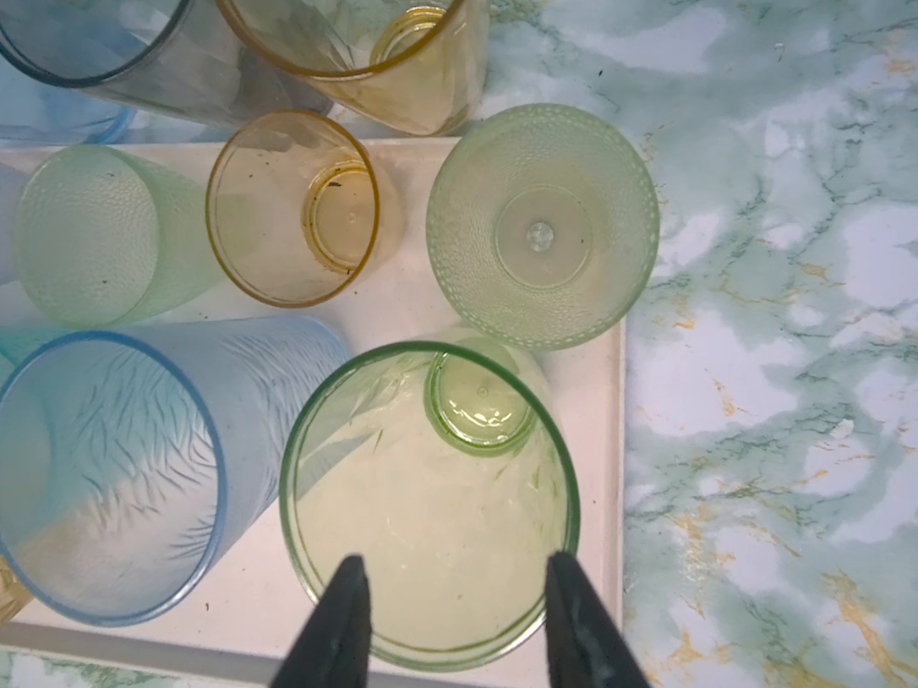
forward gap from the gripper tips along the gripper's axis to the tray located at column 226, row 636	5.2 inches
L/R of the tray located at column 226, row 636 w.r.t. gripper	Left
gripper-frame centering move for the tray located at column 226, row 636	Left: 4.9 inches and down: 9.0 inches
